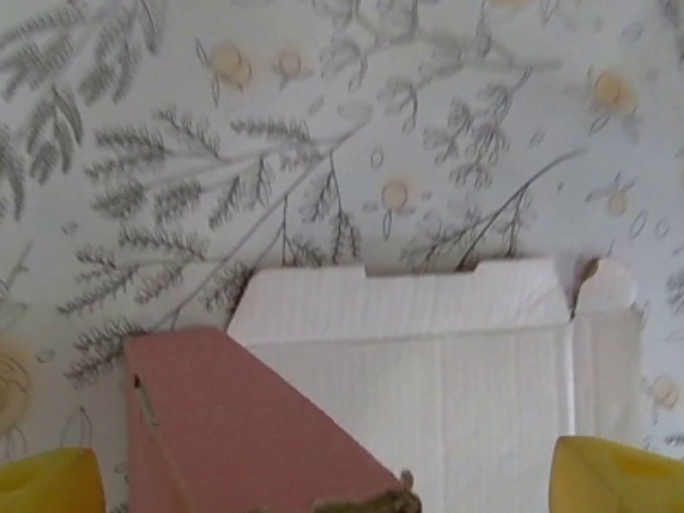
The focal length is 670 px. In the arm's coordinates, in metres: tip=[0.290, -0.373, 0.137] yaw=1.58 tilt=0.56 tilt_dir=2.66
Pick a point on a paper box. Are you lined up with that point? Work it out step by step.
Paper box: pixel (459, 375)
Going straight down, the gripper lands at: (323, 474)
Error right in the image ≈ 0.083 m
Error up in the image ≈ -0.011 m (measured parallel to the ground, though from here the point appears above the landing spot)
Image right, in the arm's axes = (cos(yaw), sin(yaw)) = (cos(1.58), sin(1.58)) = (-0.009, 1.000)
Image up, in the arm's axes = (-sin(yaw), cos(yaw)) = (-1.000, -0.009)
Move = error right × image right + error up × image up = 0.083 × (-0.009, 1.000) + (-0.011) × (-1.000, -0.009) = (0.010, 0.083) m
New position = tip + move = (0.290, -0.373) + (0.010, 0.083) = (0.300, -0.290) m
Distance to move = √(0.010² + 0.083²) = 0.084 m
Lined up (within 0.02 m)? 0.084 ≥ 0.02, so no
